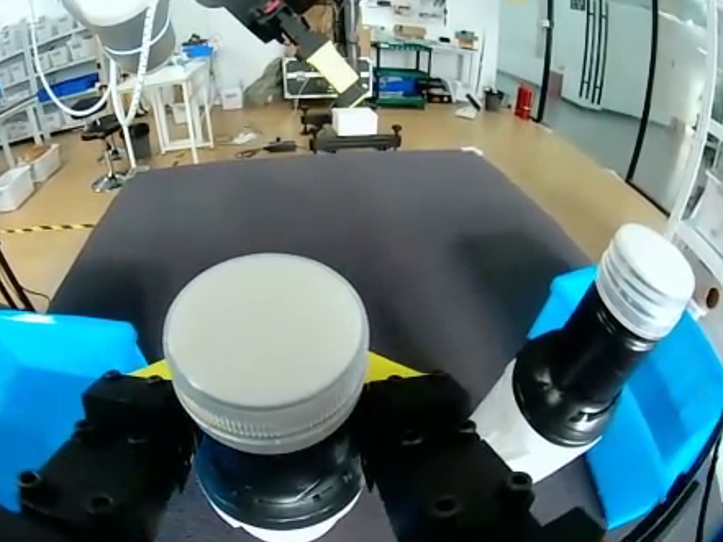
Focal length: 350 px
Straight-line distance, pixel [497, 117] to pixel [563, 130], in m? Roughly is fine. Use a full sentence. The straight-line distance between pixel [497, 117] and pixel [563, 130] is 0.85m.
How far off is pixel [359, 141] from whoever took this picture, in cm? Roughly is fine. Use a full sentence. Measured from the camera, pixel [359, 141] is 232cm away.
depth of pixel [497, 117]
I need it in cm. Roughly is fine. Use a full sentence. From the lens, pixel [497, 117] is about 364cm away.
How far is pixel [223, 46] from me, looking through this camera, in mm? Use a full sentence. Pixel [223, 46] has a depth from the camera of 3103mm.
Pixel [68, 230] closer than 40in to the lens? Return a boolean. False
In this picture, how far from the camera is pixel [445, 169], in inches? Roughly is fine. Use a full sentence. Along the camera's viewing axis, pixel [445, 169] is 23in out.
